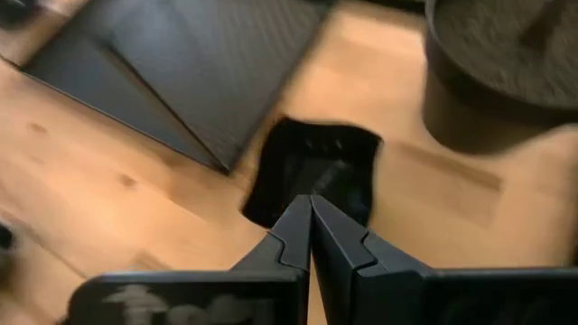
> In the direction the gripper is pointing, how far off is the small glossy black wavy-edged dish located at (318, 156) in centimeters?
13.8
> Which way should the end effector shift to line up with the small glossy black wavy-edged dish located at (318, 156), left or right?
right
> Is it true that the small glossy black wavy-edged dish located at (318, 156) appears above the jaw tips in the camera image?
yes
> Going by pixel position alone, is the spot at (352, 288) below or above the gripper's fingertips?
below
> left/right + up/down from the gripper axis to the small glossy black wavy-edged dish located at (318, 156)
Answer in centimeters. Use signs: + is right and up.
(1.5, -2.8)
